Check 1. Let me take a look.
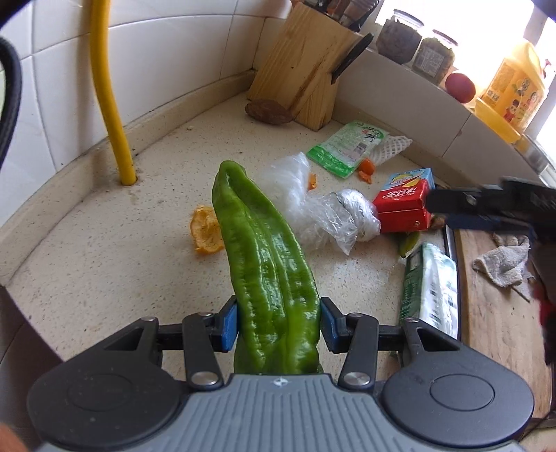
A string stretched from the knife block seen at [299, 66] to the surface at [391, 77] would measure 186 mm.
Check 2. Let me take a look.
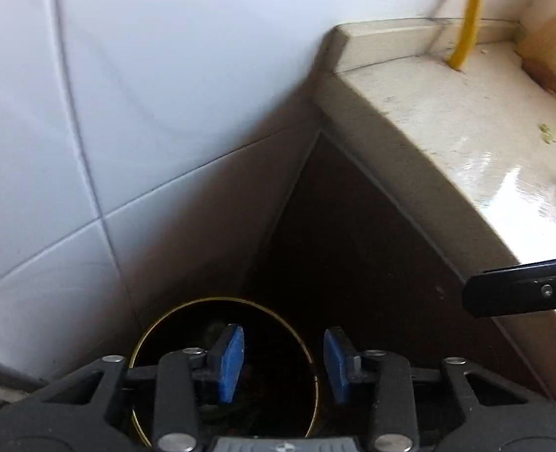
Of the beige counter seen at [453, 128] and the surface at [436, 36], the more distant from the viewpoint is the surface at [436, 36].
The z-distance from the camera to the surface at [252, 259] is 555 mm.
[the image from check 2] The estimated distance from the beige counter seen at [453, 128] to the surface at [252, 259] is 360 mm.
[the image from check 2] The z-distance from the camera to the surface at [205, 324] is 444 mm.
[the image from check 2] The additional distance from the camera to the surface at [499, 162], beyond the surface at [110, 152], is 59 mm.
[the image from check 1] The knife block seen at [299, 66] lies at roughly 358 mm from the camera.
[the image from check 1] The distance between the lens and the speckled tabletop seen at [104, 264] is 190 mm.
